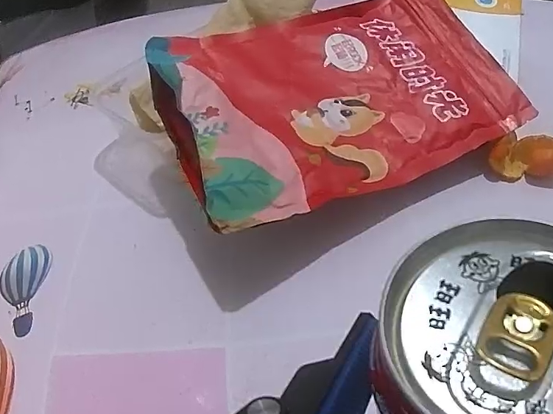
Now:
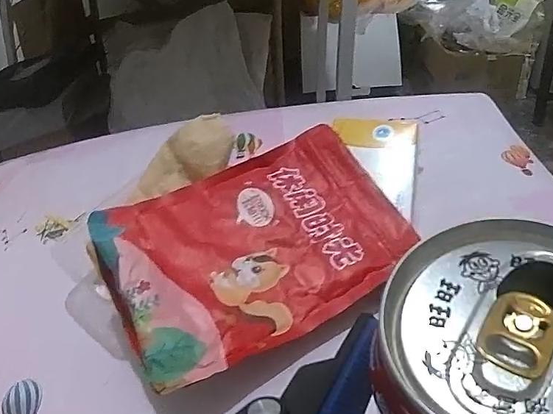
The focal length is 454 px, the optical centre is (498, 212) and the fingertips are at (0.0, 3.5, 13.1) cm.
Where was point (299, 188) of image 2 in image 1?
[395, 39]
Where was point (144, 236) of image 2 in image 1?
[212, 67]
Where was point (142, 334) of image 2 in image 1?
[204, 162]
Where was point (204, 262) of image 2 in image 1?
[283, 99]
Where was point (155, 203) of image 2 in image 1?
[226, 39]
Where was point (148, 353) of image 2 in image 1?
[210, 184]
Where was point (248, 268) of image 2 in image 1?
[336, 110]
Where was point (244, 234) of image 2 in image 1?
[332, 77]
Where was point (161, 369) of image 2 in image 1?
[225, 203]
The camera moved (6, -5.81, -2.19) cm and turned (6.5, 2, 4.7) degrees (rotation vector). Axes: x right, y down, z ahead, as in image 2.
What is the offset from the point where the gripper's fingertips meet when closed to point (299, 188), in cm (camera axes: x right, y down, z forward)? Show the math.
In image 1: (395, 39)
Lens distortion: too large to triangulate
Estimated depth ≈ 30.8 cm
Right of the camera ≈ -14.5 cm
Down from the camera ≈ -1.7 cm
From the fingertips = (right, down, depth) − fingertips = (-14.5, -1.7, 30.8) − (0.0, 3.5, 13.1) = (-14.5, -5.2, 17.7) cm
Between the fingers? no
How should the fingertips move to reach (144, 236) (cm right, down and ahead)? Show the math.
In image 1: (212, 67)
Lens distortion: too large to triangulate
Estimated depth ≈ 22.4 cm
Right of the camera ≈ -22.6 cm
Down from the camera ≈ 1.5 cm
From the fingertips = (right, down, depth) − fingertips = (-22.6, 1.5, 22.4) − (0.0, 3.5, 13.1) = (-22.6, -2.0, 9.3) cm
Between the fingers? no
